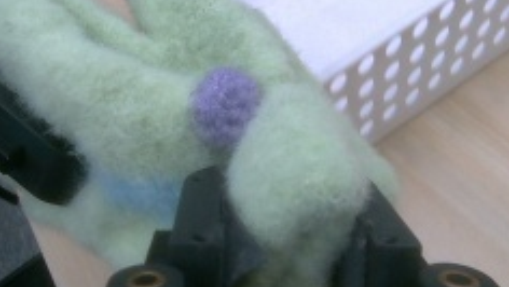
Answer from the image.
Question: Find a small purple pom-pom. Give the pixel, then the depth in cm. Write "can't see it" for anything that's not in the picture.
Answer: column 225, row 104, 9.3cm

